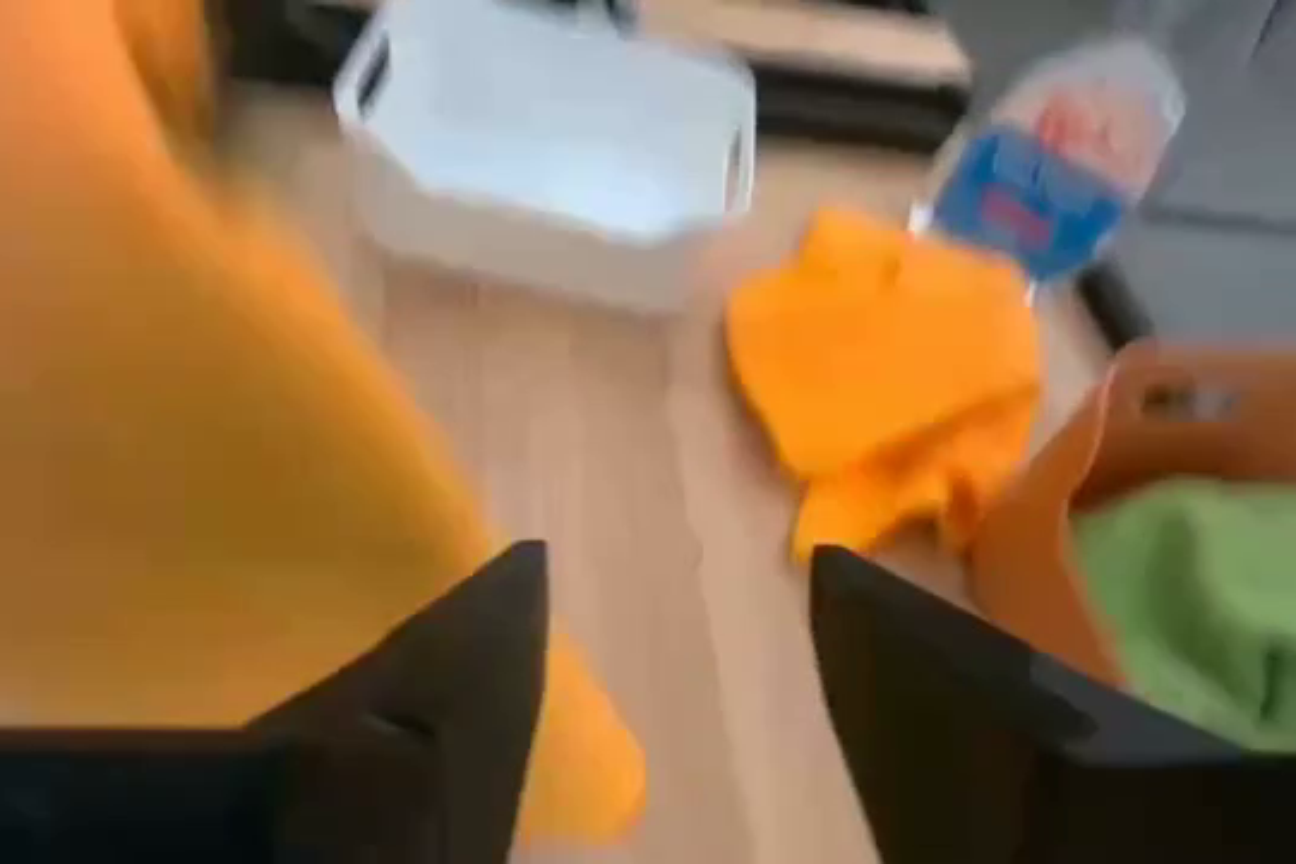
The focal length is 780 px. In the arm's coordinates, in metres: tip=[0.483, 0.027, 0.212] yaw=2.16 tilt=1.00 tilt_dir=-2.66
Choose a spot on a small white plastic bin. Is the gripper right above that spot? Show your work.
Small white plastic bin: at (550, 133)
Spot straight below the gripper: (543, 832)
Error right in the picture: about -0.019 m
Error up in the picture: about 0.359 m
Picture right, in the arm's axes = (cos(yaw), sin(yaw)) = (cos(2.16), sin(2.16)) = (-0.556, 0.831)
Picture up, in the arm's axes = (-sin(yaw), cos(yaw)) = (-0.831, -0.556)
Move = error right * picture right + error up * picture up = -0.019 * (-0.556, 0.831) + 0.359 * (-0.831, -0.556) = (-0.288, -0.215) m
New position = tip + move = (0.483, 0.027) + (-0.288, -0.215) = (0.195, -0.188) m
Length of the move = sqrt((-0.288)^2 + (-0.215)^2) = 0.359 m
Lined up (within 0.02 m)? 0.359 >= 0.02, so no
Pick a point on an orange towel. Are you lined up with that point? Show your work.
Orange towel: at (882, 332)
Spot straight below the gripper: (543, 832)
Error right in the picture: about 0.142 m
Error up in the picture: about 0.206 m
Picture right, in the arm's axes = (cos(yaw), sin(yaw)) = (cos(2.16), sin(2.16)) = (-0.556, 0.831)
Picture up, in the arm's axes = (-sin(yaw), cos(yaw)) = (-0.831, -0.556)
Move = error right * picture right + error up * picture up = 0.142 * (-0.556, 0.831) + 0.206 * (-0.831, -0.556) = (-0.250, 0.003) m
New position = tip + move = (0.483, 0.027) + (-0.250, 0.003) = (0.233, 0.030) m
Length of the move = sqrt((-0.250)^2 + 0.003^2) = 0.250 m
Lined up (within 0.02 m)? 0.250 >= 0.02, so no
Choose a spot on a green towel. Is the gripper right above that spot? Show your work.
Green towel: at (1222, 562)
Spot straight below the gripper: (543, 832)
Error right in the picture: about 0.249 m
Error up in the picture: about 0.087 m
Picture right, in the arm's axes = (cos(yaw), sin(yaw)) = (cos(2.16), sin(2.16)) = (-0.556, 0.831)
Picture up, in the arm's axes = (-sin(yaw), cos(yaw)) = (-0.831, -0.556)
Move = error right * picture right + error up * picture up = 0.249 * (-0.556, 0.831) + 0.087 * (-0.831, -0.556) = (-0.211, 0.159) m
New position = tip + move = (0.483, 0.027) + (-0.211, 0.159) = (0.272, 0.186) m
Length of the move = sqrt((-0.211)^2 + 0.159^2) = 0.264 m
Lined up (within 0.02 m)? 0.264 >= 0.02, so no
